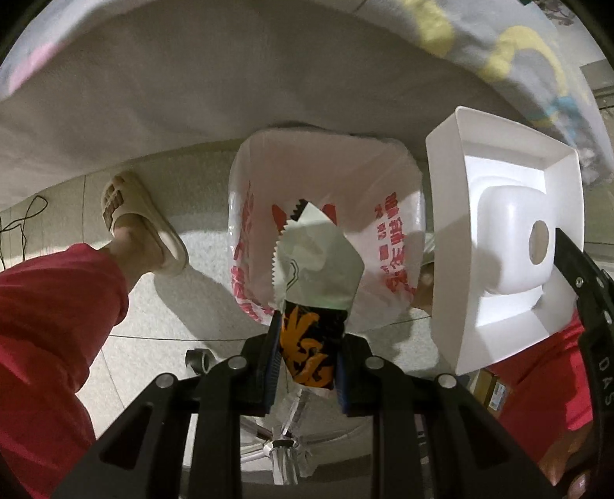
1. How far from the surface at (126, 284) is the surface at (209, 78)? Report lengths in centimeters.
27.2 centimetres
2. Check if the surface at (405, 148) is closer to camera than the surface at (199, 396). Yes or no?
no
3. Which object lies further away from the lens, the surface at (369, 194) or the surface at (126, 284)?
the surface at (369, 194)
4. i need the depth for the surface at (361, 389)
Report lengths in centimeters.
6.7 centimetres
5. Tell me how far into the scene the surface at (111, 231) sits, measured from the camera. Report lengths in centimeters.
33.2 centimetres
